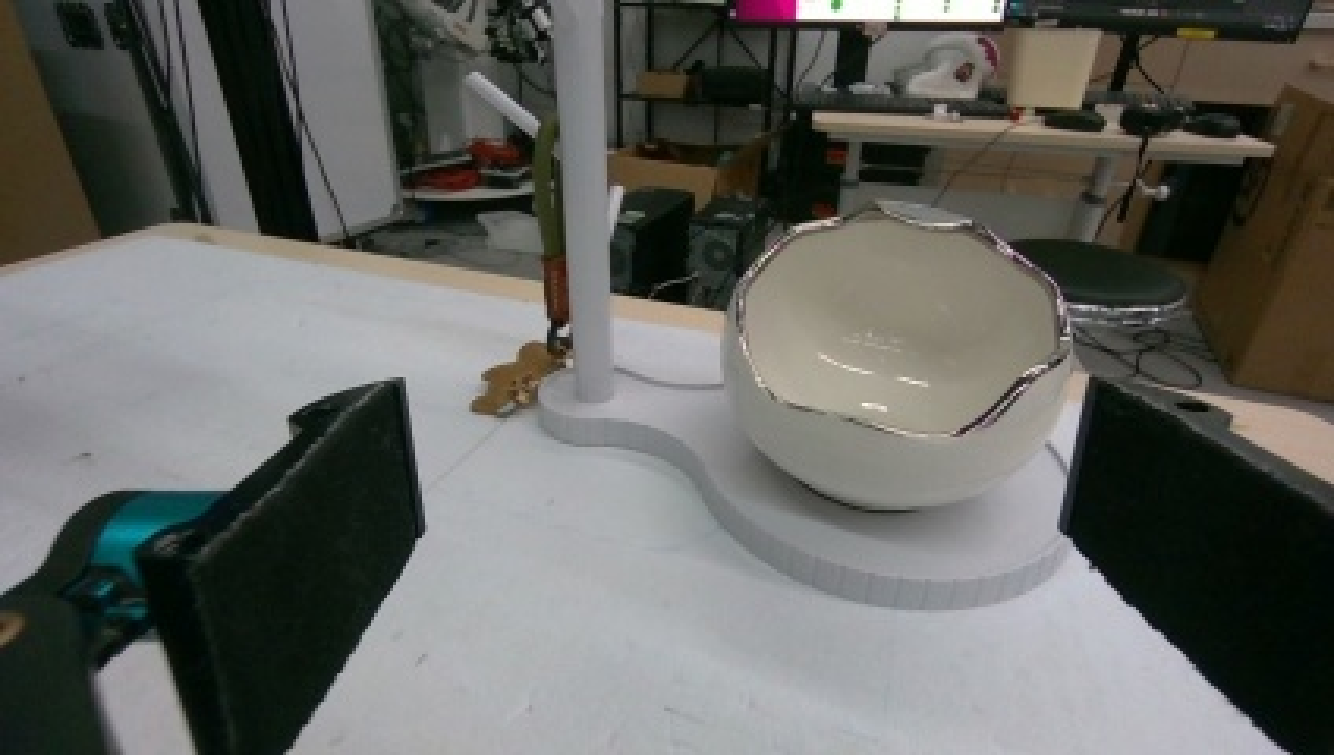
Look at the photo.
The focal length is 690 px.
Determine whether the egg-shaped white bowl near 895,338 is wider than 20 centimeters. (Y/N)
N

Estimate the distance from the camera to the egg-shaped white bowl near 895,338.
31.9 centimeters

